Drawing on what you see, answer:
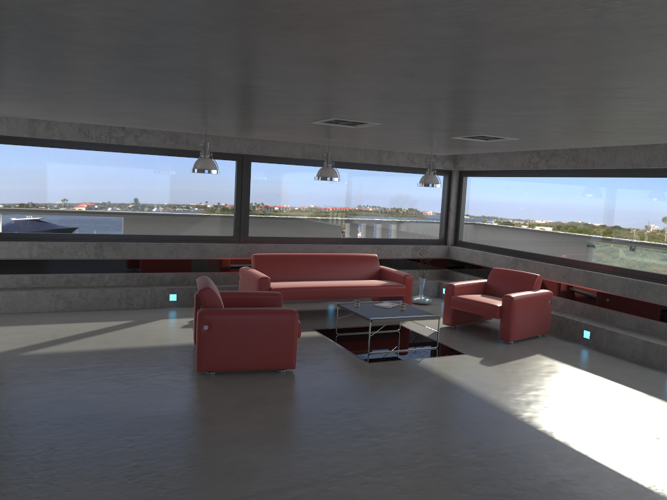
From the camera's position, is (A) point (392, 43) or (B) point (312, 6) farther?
(A) point (392, 43)

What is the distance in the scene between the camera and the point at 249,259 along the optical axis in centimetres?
979

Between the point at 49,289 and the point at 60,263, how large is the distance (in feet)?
1.42

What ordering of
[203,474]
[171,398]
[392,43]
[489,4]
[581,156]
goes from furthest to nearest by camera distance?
[581,156] → [171,398] → [203,474] → [392,43] → [489,4]

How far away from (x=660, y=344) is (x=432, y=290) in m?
4.57

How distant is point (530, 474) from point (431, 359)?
278 centimetres

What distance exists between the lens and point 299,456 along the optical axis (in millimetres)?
4219

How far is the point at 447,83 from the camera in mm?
3549

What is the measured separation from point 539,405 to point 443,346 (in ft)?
6.81

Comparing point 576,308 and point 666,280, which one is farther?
point 576,308

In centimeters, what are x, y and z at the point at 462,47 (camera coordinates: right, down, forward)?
(60, -94, 269)

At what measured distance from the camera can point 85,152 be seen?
28.4 feet

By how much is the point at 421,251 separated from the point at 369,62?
328 inches

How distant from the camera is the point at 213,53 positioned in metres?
3.08

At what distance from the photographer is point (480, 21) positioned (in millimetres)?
2271

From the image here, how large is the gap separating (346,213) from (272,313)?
16.0ft

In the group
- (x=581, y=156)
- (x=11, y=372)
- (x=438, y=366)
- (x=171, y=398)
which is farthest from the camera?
(x=581, y=156)

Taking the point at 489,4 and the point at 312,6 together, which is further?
the point at 312,6

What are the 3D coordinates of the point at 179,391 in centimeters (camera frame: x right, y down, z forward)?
(-144, 132, 540)

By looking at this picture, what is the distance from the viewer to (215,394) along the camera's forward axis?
5.36m

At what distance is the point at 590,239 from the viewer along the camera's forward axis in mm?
8636

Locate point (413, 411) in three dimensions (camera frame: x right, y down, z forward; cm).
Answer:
(73, 146, 521)

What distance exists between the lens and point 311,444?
444 cm
